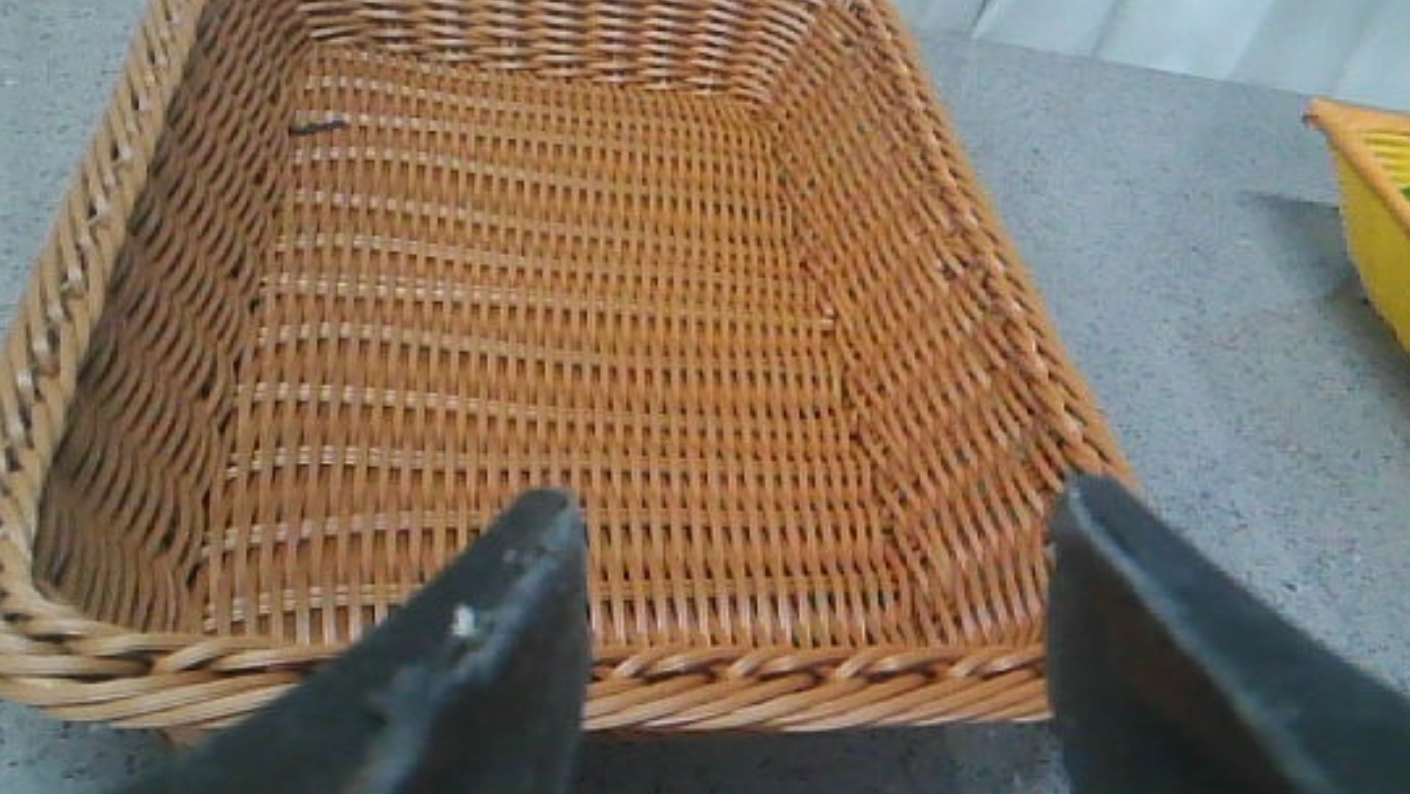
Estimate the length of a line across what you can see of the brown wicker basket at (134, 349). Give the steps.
Physical span ≈ 24.6 cm
Opposite edges: (24, 296), (1033, 296)
Apparent span = 1033 − 24 = 1009 px
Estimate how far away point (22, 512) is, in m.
0.223
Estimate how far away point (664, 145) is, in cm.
47.5
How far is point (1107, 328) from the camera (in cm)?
49.4
